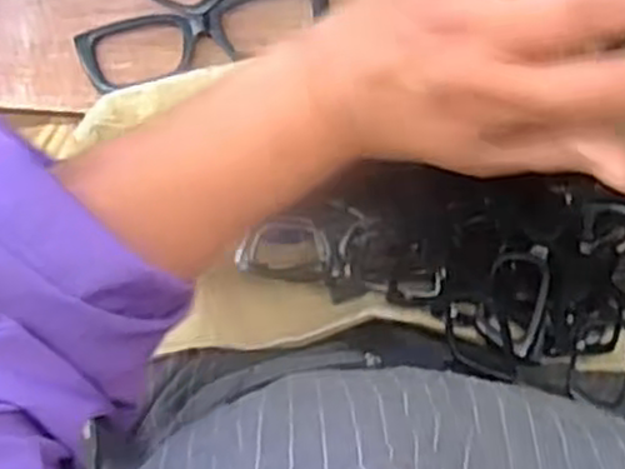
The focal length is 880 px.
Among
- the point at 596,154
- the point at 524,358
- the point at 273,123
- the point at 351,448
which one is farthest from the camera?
the point at 524,358

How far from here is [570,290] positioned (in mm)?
570

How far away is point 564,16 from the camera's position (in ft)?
0.870

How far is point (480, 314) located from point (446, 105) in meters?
0.292

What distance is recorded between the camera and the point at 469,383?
335 mm

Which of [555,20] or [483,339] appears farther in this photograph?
[483,339]

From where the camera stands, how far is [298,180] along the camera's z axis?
0.336 meters

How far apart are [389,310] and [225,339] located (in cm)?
10.9

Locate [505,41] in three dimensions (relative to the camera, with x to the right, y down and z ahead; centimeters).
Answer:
(6.0, -6.0, 27.5)

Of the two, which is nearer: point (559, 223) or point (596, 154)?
point (596, 154)

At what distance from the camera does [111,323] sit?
0.332m

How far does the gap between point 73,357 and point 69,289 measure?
29mm

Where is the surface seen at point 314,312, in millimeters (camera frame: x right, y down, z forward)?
(1, 54, 617)

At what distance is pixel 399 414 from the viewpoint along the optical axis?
288 mm

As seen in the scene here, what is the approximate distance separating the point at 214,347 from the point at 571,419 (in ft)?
0.980

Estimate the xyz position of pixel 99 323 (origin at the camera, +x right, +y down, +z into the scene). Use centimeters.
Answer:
(-7.9, 3.3, 32.8)

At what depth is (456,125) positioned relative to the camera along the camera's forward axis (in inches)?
11.75

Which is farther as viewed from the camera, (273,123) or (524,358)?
(524,358)

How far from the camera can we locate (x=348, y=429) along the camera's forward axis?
0.270 meters

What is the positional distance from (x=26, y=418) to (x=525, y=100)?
0.634 feet

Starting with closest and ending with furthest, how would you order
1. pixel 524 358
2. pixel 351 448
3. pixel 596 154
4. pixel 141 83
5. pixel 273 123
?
pixel 351 448 → pixel 596 154 → pixel 273 123 → pixel 141 83 → pixel 524 358

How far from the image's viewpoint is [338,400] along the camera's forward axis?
0.956ft
